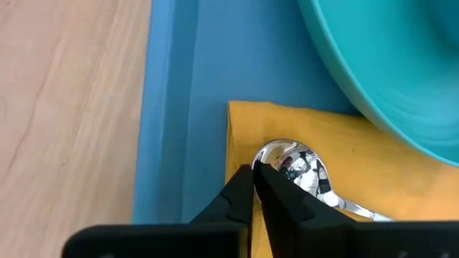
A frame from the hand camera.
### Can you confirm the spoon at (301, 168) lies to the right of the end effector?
Yes

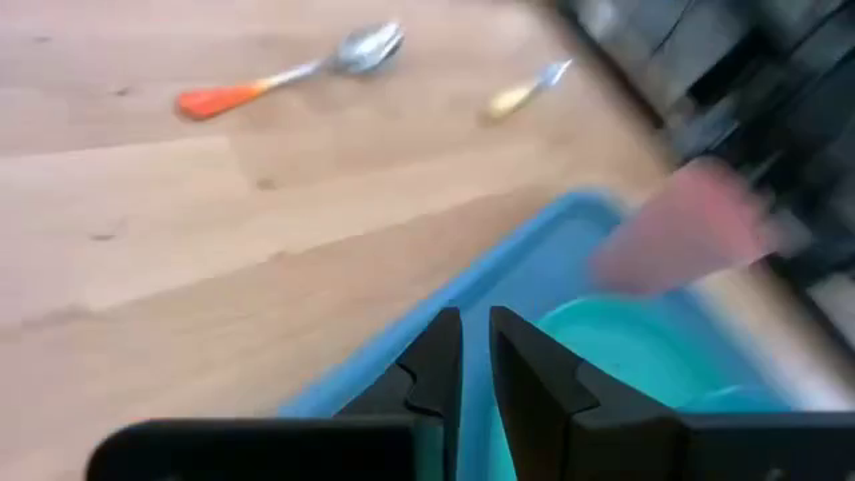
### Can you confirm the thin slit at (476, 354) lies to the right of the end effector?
Yes

